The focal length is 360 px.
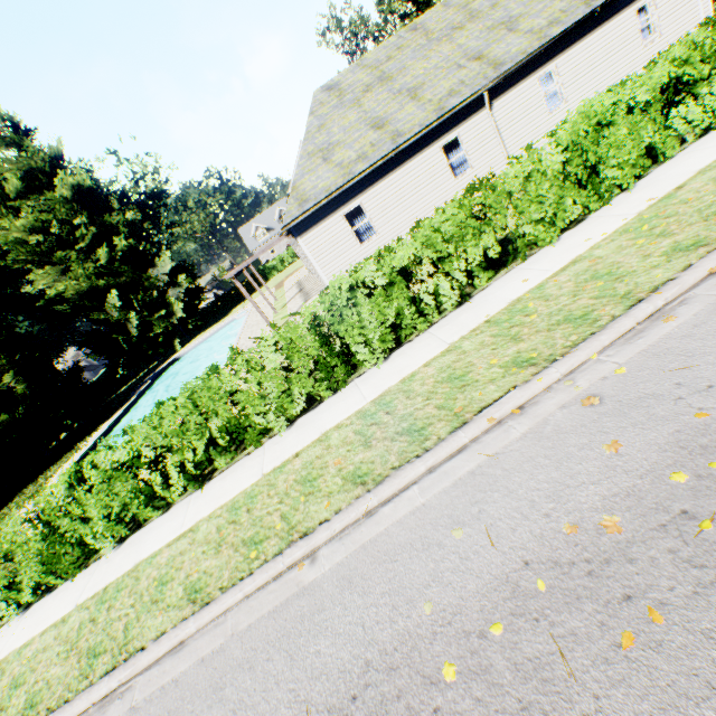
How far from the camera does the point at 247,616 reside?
4090 mm

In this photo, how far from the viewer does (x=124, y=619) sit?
5.16 meters

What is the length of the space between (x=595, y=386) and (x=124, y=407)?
28.1 metres

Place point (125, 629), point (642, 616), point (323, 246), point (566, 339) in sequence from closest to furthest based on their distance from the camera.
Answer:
point (642, 616) → point (566, 339) → point (125, 629) → point (323, 246)

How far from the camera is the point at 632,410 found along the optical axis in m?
3.47

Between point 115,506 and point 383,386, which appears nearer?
point 383,386

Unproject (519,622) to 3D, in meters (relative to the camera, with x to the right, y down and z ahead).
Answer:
(1.18, 1.93, 2.62)

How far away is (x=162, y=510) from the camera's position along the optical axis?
7.42m

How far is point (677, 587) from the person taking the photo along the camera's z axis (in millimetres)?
2299

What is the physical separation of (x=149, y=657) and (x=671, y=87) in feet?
41.1

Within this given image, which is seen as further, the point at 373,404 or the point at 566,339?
the point at 373,404

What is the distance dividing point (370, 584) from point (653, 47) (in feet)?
77.8

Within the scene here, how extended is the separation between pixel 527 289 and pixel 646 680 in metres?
5.40

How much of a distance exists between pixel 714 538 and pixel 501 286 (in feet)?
17.2

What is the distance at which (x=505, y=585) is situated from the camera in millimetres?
2865

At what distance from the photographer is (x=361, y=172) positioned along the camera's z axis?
14547 millimetres

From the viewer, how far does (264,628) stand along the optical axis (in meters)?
3.84

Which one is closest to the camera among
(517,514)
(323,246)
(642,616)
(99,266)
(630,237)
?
(642,616)

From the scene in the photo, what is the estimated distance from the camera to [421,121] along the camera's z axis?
1469 centimetres

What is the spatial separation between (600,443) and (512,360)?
5.66ft

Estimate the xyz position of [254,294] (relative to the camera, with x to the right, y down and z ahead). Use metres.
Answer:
(-11.83, -7.23, 40.94)

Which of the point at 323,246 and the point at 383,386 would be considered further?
the point at 323,246

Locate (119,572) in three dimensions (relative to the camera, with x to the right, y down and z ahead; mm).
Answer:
(-4259, 3820, 6383)
